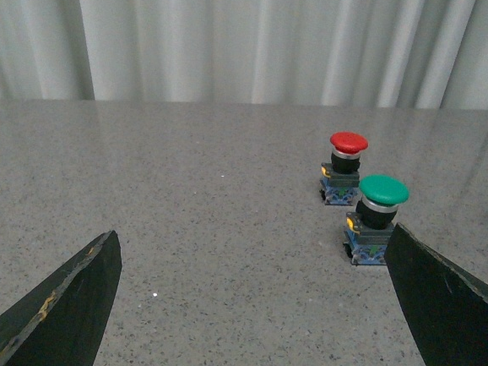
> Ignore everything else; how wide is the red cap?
roughly 0.035 m
